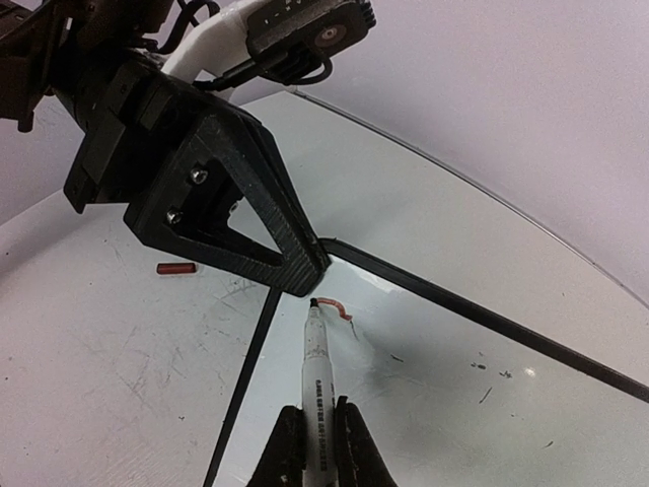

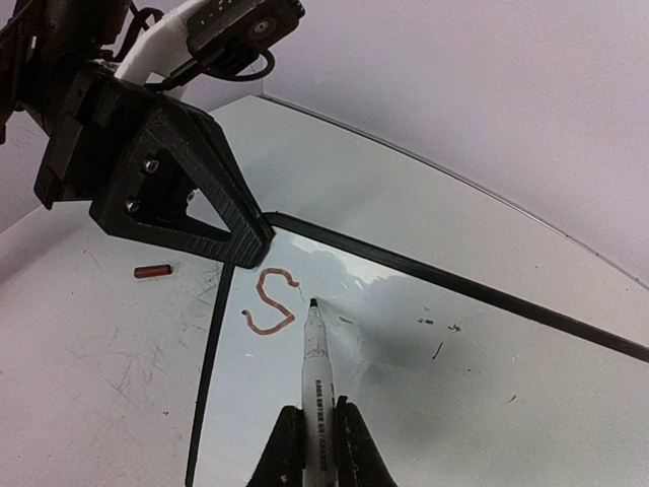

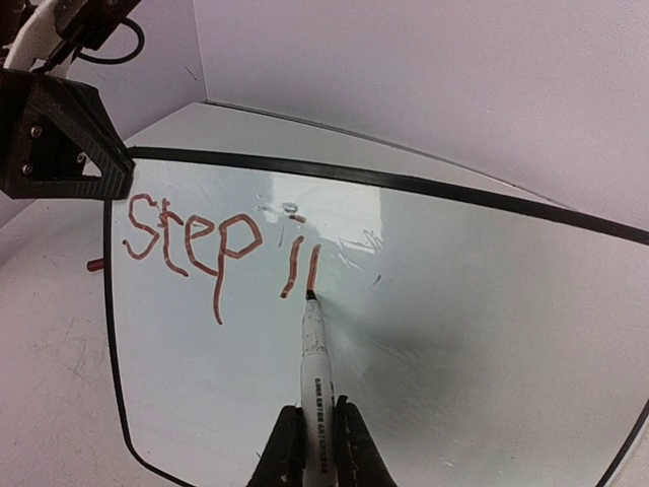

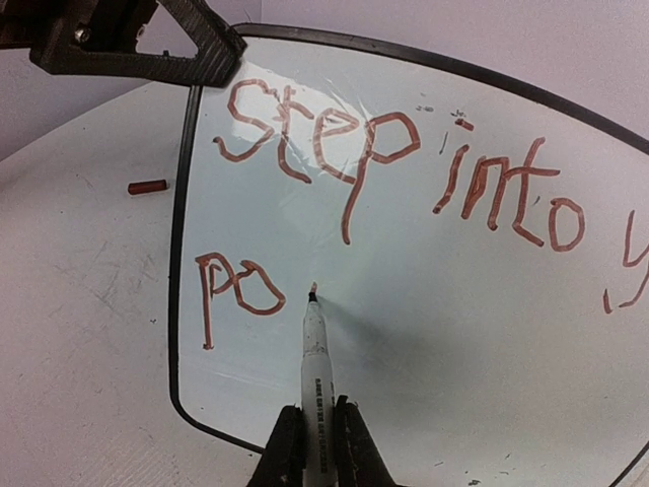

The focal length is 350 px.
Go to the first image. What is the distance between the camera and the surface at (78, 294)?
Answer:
32.4 centimeters
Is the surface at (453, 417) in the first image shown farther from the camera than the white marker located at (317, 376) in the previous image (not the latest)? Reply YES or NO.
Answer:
YES
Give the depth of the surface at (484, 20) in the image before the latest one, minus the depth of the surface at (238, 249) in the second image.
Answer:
22.9 centimeters
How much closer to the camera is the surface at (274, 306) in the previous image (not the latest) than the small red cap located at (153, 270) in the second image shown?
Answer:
21.2 centimeters
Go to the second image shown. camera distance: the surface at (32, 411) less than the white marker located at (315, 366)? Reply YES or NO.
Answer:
NO
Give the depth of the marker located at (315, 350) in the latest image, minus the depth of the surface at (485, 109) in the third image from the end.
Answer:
-35.5 centimeters
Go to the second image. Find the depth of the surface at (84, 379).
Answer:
26.5 centimeters
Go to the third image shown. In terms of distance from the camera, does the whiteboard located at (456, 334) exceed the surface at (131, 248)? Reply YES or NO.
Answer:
NO
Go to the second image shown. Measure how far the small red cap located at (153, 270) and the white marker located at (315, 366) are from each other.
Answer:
30.8 centimeters
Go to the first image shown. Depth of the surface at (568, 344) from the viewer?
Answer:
31.9 centimeters
